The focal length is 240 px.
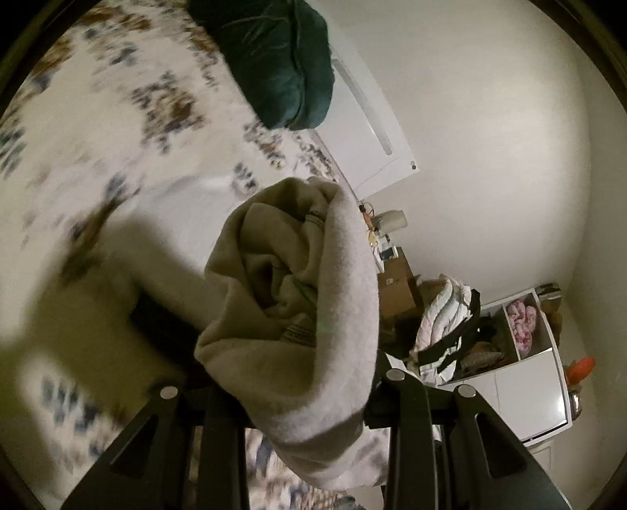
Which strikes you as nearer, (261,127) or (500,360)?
(261,127)

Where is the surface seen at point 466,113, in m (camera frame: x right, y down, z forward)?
(0.946, -0.961, 1.046)

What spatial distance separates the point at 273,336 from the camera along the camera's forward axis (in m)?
0.080

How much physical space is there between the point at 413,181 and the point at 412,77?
0.705m

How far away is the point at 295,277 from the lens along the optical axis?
81mm

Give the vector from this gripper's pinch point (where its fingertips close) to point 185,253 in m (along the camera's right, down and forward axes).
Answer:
(-0.124, -0.048, 0.077)

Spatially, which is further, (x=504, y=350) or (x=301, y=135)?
(x=504, y=350)

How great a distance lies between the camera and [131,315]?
9.05 inches

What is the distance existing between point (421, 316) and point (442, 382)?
1.857ft

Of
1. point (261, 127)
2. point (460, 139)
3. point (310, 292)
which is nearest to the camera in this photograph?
point (310, 292)

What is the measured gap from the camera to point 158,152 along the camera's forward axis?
1.031 ft

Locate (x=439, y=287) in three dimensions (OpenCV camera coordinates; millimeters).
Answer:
(974, 156, 1695)

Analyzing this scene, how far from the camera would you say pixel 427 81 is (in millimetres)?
969

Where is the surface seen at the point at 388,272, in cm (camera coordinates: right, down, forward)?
(56.0, 3.3, 177.5)

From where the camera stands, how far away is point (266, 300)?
9.0 centimetres

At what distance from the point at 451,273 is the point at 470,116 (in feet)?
4.651

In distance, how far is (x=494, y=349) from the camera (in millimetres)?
2027

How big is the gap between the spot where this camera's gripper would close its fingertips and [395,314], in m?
1.877

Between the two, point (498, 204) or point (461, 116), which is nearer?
point (461, 116)

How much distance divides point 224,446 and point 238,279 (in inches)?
2.31

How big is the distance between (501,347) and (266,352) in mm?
2983

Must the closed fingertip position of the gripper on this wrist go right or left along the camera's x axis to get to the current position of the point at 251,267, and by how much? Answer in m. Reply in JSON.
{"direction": "left", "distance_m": 0.024}

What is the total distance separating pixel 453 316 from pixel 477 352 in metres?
1.024

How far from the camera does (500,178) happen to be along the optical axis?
1.277 metres

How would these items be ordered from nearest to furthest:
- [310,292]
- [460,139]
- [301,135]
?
[310,292] < [301,135] < [460,139]

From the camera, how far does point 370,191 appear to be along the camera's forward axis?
1496mm

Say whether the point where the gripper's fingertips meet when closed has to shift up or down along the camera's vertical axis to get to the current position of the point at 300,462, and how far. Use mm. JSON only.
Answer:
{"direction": "down", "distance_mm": 44}
